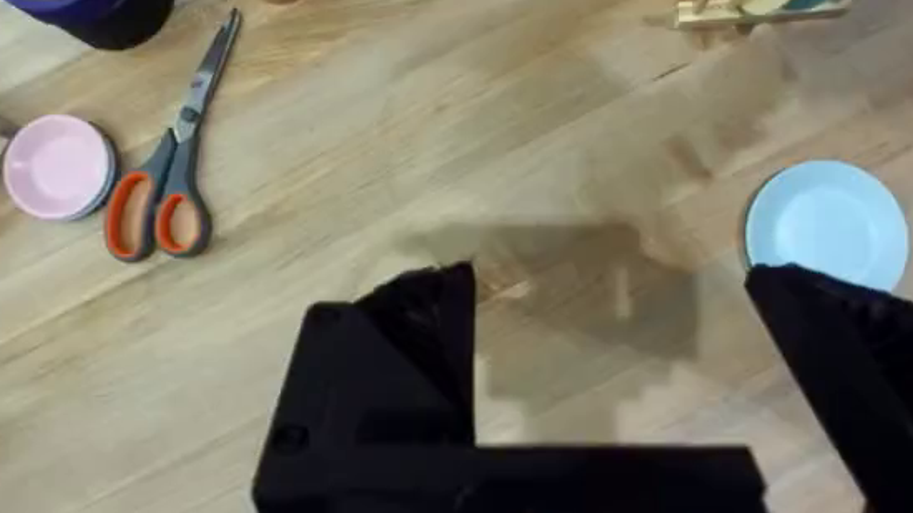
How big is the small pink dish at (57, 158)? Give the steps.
Real size ≈ 8.1 cm
Edges: (18, 205), (95, 128)
Size in the image = √((95 − 18)² + (205 − 128)²) = 109 px
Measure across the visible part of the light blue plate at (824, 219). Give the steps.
Real size ≈ 11.2 cm
Edges: (750, 204), (907, 234)
Size in the image = √((907 − 750)² + (234 − 204)²) = 160 px
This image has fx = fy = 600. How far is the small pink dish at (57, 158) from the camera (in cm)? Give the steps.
Distance from the camera = focal length × real size / size in the image = 600 × 8.1 / 109 = 44.6 cm
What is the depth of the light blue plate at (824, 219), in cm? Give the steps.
Distance from the camera = focal length × real size / size in the image = 600 × 11.2 / 160 = 42.0 cm
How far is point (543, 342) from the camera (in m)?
0.44
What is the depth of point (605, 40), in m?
0.47
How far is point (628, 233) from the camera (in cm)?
45.0
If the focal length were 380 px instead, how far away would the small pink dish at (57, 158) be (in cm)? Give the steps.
Distance from the camera = focal length × real size / size in the image = 380 × 8.1 / 109 = 28.2 cm
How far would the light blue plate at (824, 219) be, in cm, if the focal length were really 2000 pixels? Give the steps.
Distance from the camera = focal length × real size / size in the image = 2000 × 11.2 / 160 = 140.0 cm
